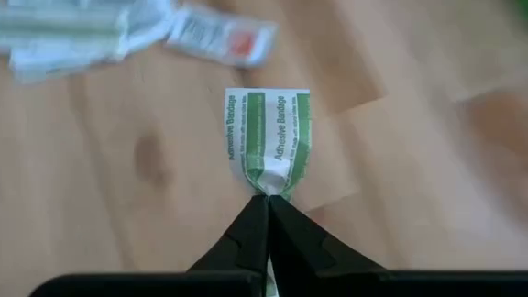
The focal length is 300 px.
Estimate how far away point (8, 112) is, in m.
0.170
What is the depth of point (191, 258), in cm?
15.8
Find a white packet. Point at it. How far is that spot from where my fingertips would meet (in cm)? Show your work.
Where the fingertips would meet: pixel (270, 206), depth ≈ 10.9 cm
White packet: pixel (227, 38), depth ≈ 19.0 cm
Ahead = object depth - fingertip depth = 19.0 - 10.9 = 8.1 cm
Right of the fingertips ≈ -1.9 cm
Down from the fingertips ≈ -9.4 cm
Straight-line distance = sqrt(ahead^2 + right^2 + down^2) = sqrt(8.1^2 + (-1.9)^2 + (-9.4)^2) = 12.6 cm
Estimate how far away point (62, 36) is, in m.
0.177
